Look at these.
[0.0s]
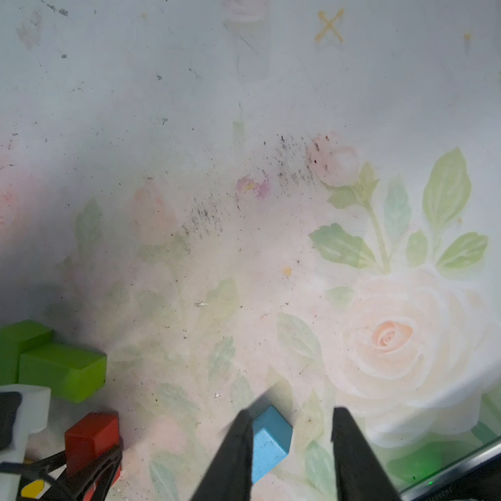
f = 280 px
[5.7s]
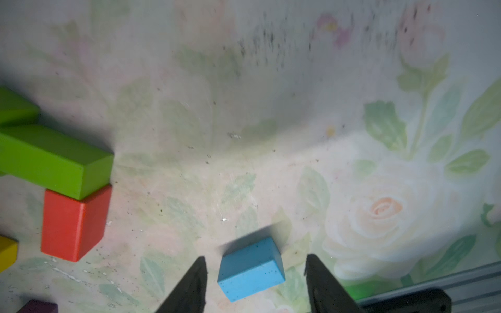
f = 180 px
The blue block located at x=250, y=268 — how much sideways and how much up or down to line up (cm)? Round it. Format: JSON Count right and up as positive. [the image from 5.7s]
{"right_cm": 0, "up_cm": -6}
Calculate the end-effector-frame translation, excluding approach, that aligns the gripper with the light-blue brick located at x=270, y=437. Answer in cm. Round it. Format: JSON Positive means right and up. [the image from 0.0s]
{"right_cm": -1, "up_cm": -13}
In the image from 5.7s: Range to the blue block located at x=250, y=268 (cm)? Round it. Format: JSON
{"result_cm": 16}
